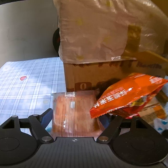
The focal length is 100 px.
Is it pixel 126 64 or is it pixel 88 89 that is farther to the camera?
pixel 88 89

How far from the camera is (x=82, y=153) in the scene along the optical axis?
0.046 metres

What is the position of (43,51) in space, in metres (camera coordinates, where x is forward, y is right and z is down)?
(1.233, -0.567, -0.462)

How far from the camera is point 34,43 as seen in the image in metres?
1.043

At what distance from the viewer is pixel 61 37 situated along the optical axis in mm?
133

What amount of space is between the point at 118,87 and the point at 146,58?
96 millimetres

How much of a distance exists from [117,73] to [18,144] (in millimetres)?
192

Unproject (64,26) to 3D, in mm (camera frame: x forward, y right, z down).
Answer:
(120, -27, -84)

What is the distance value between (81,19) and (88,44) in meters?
0.041

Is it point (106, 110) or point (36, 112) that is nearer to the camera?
point (106, 110)

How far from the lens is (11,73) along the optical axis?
1.026 feet

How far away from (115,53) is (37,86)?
0.224 metres

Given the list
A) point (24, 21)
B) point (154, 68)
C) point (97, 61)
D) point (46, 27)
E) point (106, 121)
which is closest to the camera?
point (106, 121)

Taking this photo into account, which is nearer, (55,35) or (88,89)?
(88,89)

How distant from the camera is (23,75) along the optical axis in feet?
0.979

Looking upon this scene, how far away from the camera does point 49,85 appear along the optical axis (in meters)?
0.263

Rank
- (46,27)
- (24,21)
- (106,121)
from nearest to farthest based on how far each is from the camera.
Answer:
(106,121) → (24,21) → (46,27)

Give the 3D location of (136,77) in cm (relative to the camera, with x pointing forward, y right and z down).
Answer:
(14.5, 8.8, -1.1)

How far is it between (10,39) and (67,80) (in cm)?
102.9

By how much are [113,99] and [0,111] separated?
0.884 ft

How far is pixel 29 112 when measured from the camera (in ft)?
0.627

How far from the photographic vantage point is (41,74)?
307 millimetres

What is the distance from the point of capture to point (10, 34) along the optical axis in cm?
70.8
